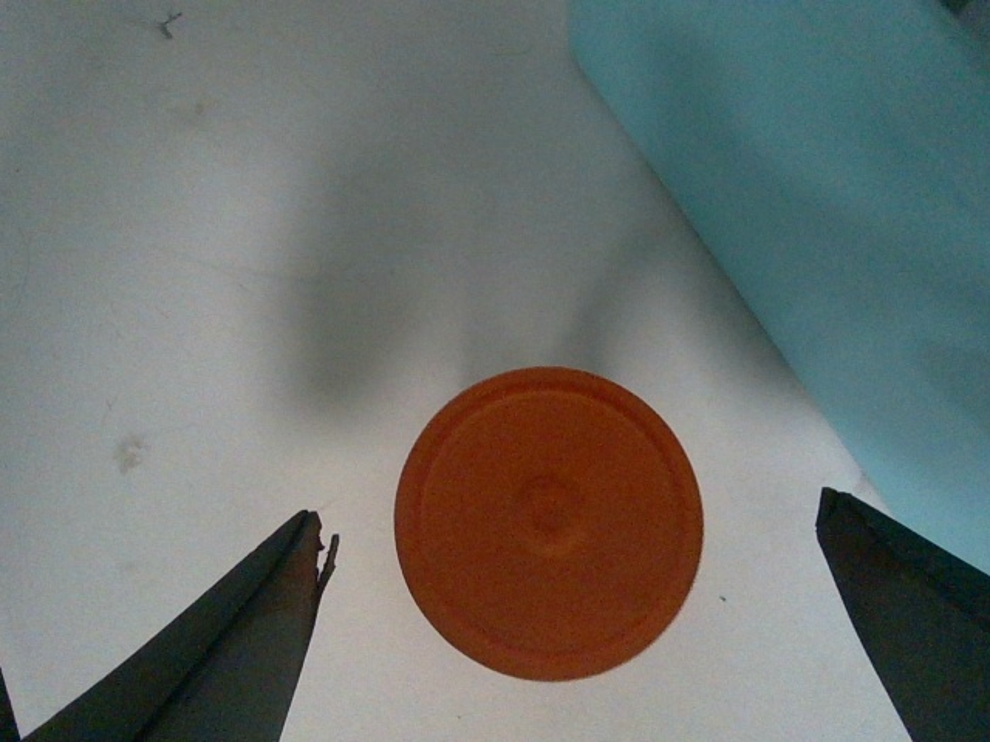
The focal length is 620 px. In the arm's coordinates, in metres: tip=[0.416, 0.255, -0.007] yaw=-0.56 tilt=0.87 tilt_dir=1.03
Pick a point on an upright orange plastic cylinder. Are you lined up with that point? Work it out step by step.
Upright orange plastic cylinder: pixel (549, 523)
Going straight down, the gripper lands at: (544, 516)
Gap right in the image: about 0.000 m
Gap up in the image: about -0.001 m
Image right, in the arm's axes = (cos(yaw), sin(yaw)) = (cos(-0.56), sin(-0.56)) = (0.847, -0.531)
Image up, in the arm's axes = (-sin(yaw), cos(yaw)) = (0.531, 0.847)
Move = gap right * image right + gap up * image up = 0.000 * (0.847, -0.531) + (-0.001) * (0.531, 0.847) = (-0.001, -0.001) m
New position = tip + move = (0.416, 0.255) + (-0.001, -0.001) = (0.415, 0.254) m
Length of the move = sqrt((-0.001)^2 + (-0.001)^2) = 0.001 m
Lined up (within 0.02 m)? 0.001 < 0.02, so yes
